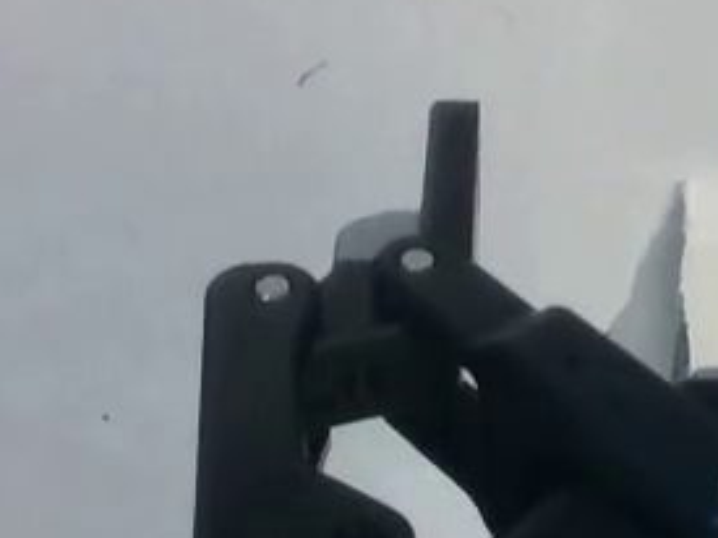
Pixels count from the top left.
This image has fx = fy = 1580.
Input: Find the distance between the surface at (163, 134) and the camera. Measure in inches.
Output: It's roughly 25.7 inches from the lens.
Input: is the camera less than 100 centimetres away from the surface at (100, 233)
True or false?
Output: true
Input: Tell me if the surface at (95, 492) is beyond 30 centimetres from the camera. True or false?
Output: true
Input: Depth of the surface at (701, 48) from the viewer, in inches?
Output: Roughly 23.5 inches from the viewpoint.
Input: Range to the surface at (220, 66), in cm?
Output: Roughly 63.0 centimetres from the viewpoint.
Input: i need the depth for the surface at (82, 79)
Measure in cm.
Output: It's about 64.2 centimetres away.
